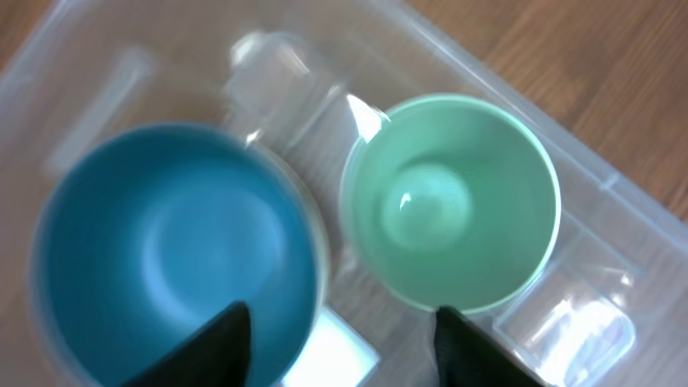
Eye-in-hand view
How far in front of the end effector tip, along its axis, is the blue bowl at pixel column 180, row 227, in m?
0.149 m forward.
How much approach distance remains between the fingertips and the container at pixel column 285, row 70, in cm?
22.8 cm from the fingertips.
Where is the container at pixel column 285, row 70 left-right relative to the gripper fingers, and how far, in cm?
Best guess: 4.9 cm left.
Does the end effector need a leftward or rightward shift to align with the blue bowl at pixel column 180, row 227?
Left.
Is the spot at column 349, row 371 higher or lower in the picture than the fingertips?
In the picture, the spot at column 349, row 371 appears lower than the fingertips.
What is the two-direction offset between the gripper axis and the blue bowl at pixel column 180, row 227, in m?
It's 0.121 m left and 0.062 m down.
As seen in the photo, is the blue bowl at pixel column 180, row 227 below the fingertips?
No.
